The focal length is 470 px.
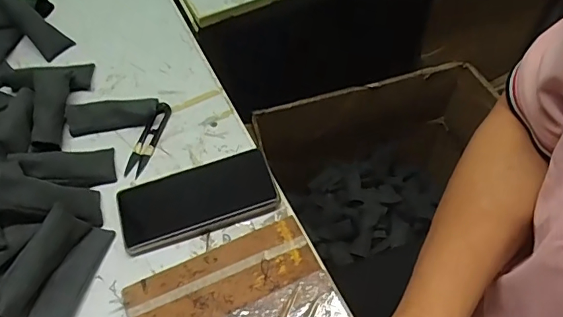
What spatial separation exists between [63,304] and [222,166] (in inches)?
7.83

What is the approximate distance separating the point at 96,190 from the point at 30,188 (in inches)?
3.08

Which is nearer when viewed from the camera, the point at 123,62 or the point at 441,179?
the point at 123,62

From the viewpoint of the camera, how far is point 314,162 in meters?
1.165

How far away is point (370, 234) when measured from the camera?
97.8 cm

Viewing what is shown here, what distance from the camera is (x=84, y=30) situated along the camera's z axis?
64.7cm

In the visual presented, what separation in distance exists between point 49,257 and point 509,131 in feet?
1.324

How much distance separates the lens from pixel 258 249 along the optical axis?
17.76 inches

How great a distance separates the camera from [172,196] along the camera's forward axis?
0.492 m

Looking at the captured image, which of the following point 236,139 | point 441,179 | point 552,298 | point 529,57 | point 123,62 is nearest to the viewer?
point 552,298

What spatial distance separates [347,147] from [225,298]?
0.741 meters

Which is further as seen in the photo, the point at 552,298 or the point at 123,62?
the point at 123,62

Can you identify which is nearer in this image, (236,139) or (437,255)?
(437,255)

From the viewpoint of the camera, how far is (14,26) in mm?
617

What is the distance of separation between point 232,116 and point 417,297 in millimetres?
337

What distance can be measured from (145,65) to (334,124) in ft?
1.662

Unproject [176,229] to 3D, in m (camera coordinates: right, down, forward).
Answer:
(-0.106, 0.072, 0.480)

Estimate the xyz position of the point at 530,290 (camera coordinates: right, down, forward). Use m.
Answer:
(0.150, 0.079, 0.285)

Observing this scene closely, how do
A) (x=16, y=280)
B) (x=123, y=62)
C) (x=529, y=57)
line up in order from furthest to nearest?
(x=123, y=62)
(x=16, y=280)
(x=529, y=57)

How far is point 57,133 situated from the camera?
1.746 feet

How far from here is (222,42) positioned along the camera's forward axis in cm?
83.8

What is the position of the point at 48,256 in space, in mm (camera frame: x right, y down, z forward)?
(-215, 91, 437)

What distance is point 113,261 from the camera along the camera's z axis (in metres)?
0.462
